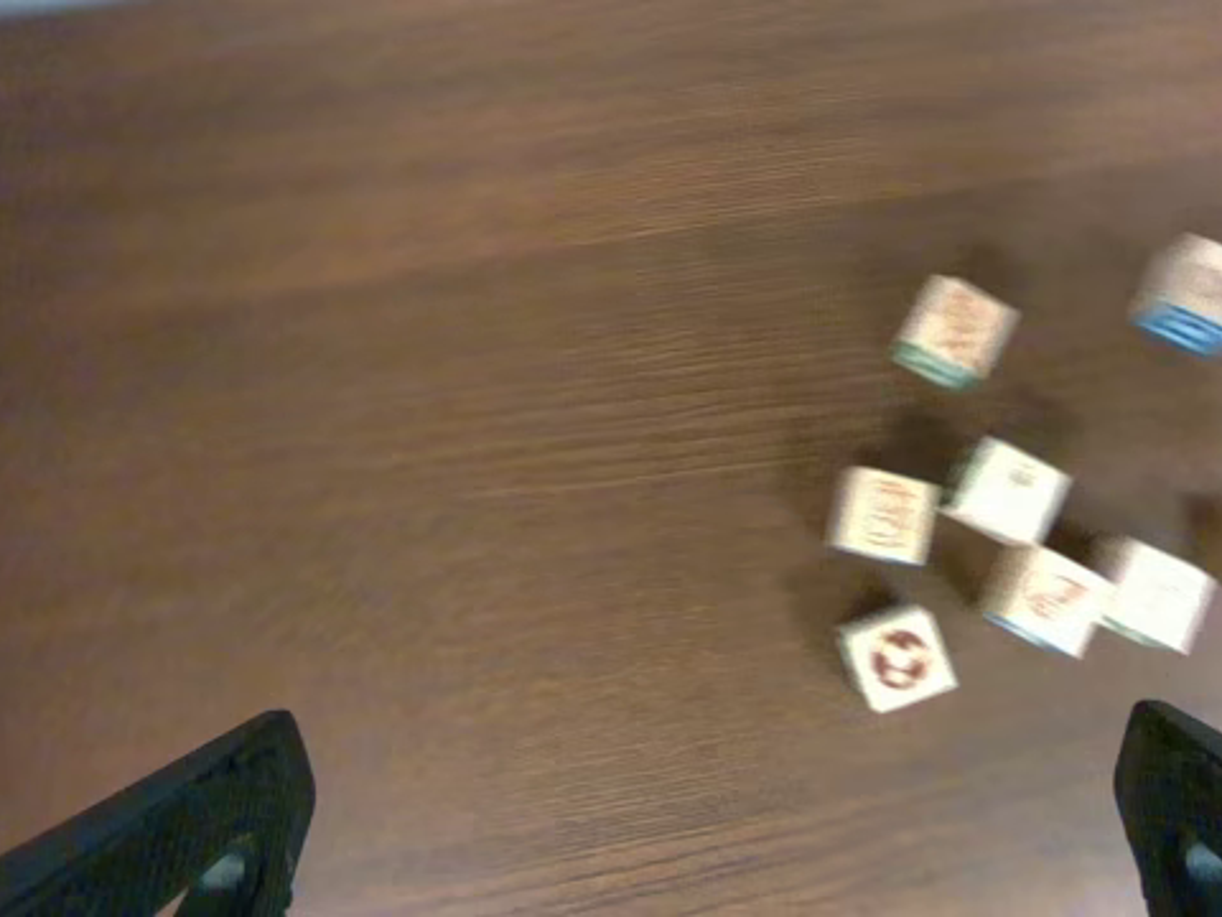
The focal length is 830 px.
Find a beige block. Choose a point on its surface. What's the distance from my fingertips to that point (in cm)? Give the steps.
Where the fingertips would meet: at (711, 754), depth: about 9.5 cm
Beige block: at (897, 658), depth: about 29.7 cm
Ahead = object depth - fingertip depth = 29.7 - 9.5 = 20.2 cm
Right of the fingertips: about 6.5 cm
Down from the fingertips: about 3.7 cm
Straight-line distance = sqrt(ahead^2 + right^2 + down^2) = sqrt(20.2^2 + 6.5^2 + 3.7^2) = 21.5 cm
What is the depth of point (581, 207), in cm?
35.5
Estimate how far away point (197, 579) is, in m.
0.333
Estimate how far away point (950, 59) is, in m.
0.363
